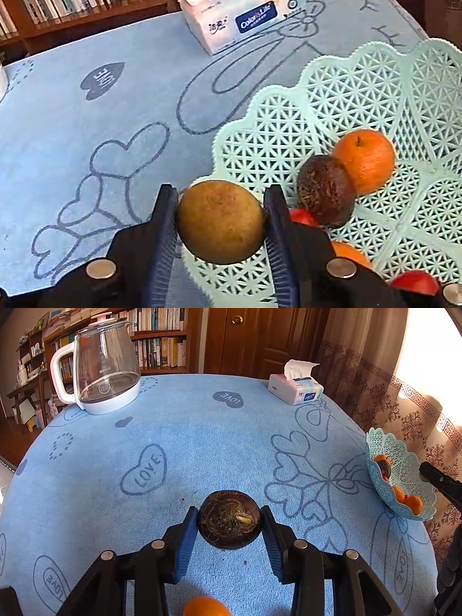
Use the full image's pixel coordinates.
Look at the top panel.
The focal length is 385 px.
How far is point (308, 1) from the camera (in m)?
0.45
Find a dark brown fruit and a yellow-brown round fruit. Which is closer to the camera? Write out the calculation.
Dark brown fruit: at (325, 188), depth ≈ 19.5 cm
Yellow-brown round fruit: at (220, 221), depth ≈ 10.6 cm
Compare the depths: 10.6 < 19.5
Closer: yellow-brown round fruit
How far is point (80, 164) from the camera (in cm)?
33.7
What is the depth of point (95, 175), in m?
0.32
